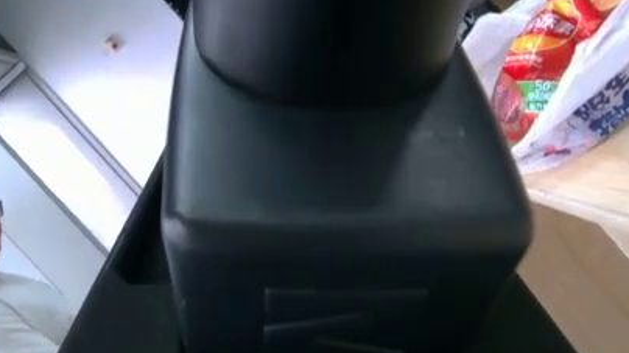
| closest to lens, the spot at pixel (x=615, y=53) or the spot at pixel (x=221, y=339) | The spot at pixel (x=221, y=339). |
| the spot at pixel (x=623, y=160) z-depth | 0.465 m. |
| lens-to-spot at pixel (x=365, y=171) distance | 0.056 m. |
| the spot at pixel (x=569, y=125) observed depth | 0.532 m. |
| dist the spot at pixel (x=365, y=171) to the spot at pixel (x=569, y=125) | 0.538 m. |
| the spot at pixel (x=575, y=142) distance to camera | 0.536 m. |
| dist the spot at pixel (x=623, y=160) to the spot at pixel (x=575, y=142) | 0.075 m. |
